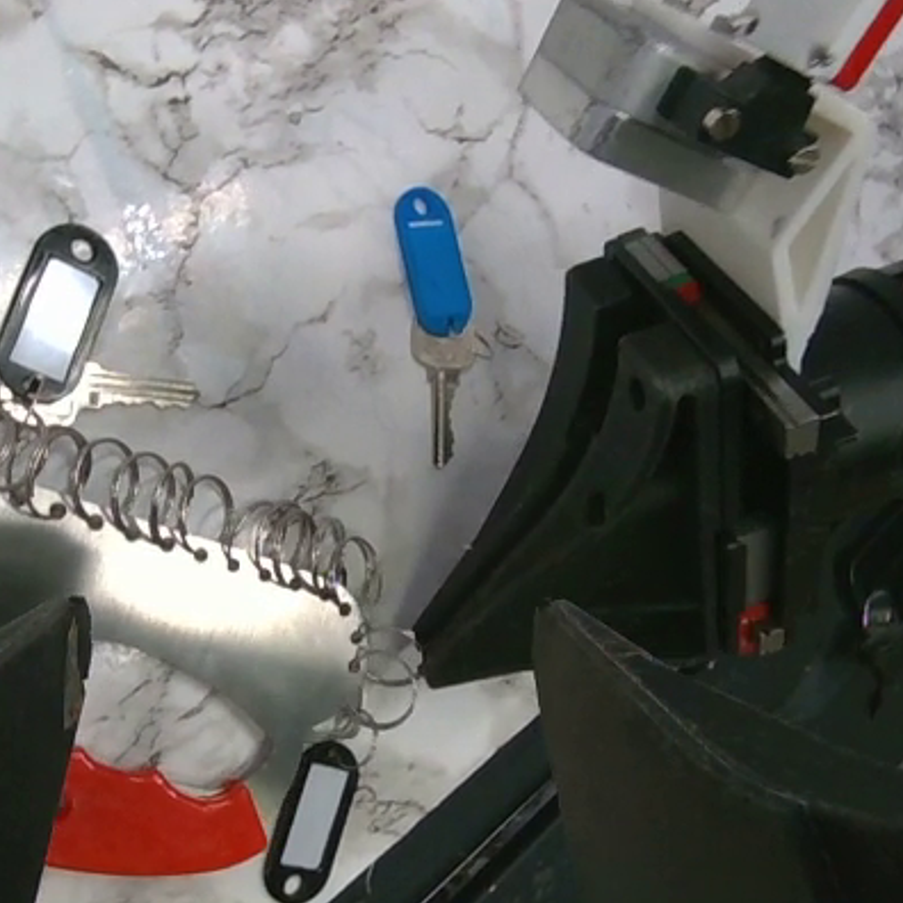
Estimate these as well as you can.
<question>Hey, is the blue plastic tag off to the left of your fingertips?</question>
<answer>no</answer>
<question>Please state how far the blue plastic tag seen at (438, 286) has to travel left/right, up/down and forward/back, in directions relative to the camera, to get to the silver key seen at (443, 359). [inches]</question>
<answer>0.1 inches right; 0.9 inches down; 0.2 inches forward</answer>
